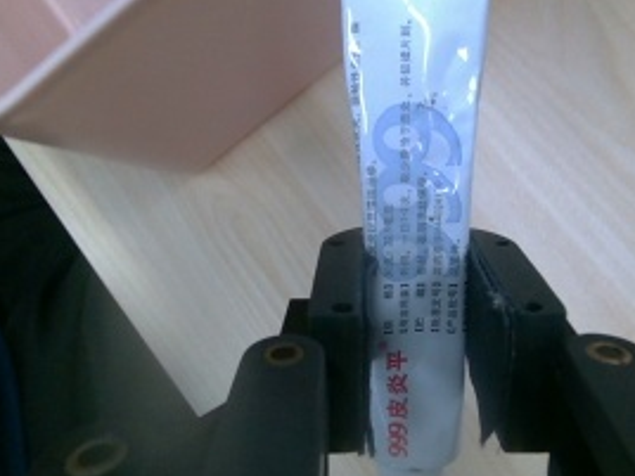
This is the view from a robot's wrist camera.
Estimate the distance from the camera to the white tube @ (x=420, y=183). ~9 cm
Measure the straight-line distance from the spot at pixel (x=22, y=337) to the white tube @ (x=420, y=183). ~32 cm
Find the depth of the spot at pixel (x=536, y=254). ~22 cm
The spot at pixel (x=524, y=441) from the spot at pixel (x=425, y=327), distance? ~3 cm
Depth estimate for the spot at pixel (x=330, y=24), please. ~20 cm
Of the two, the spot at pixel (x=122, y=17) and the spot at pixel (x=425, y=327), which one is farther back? the spot at pixel (x=122, y=17)
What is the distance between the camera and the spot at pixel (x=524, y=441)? ~8 cm
